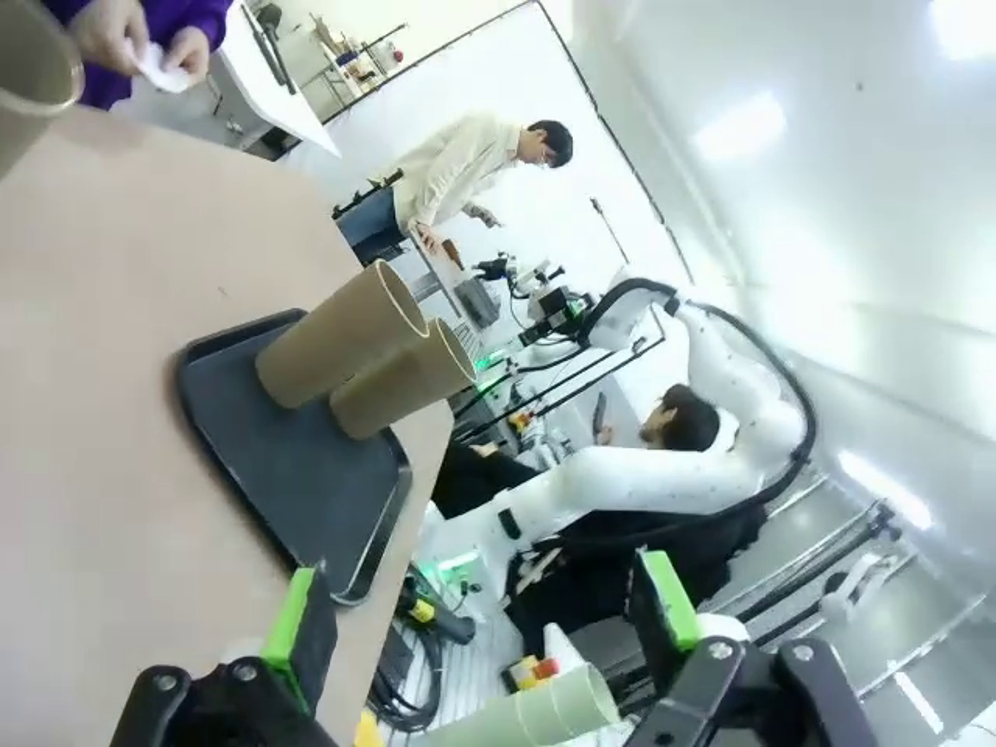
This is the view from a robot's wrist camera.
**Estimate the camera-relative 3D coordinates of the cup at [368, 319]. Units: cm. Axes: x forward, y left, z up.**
48.1, 11.0, 5.2

